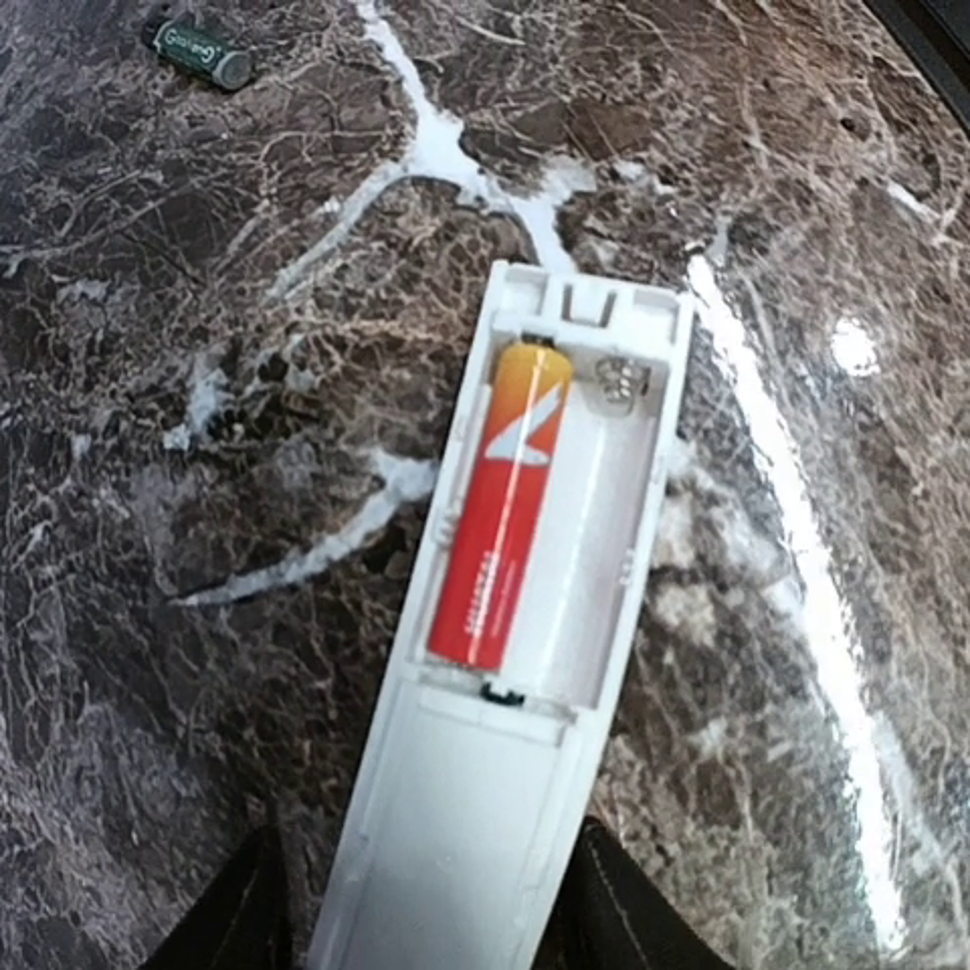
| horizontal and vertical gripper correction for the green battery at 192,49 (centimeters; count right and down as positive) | -6, -13 |
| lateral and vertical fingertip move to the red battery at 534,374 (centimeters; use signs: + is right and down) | 1, -6 |
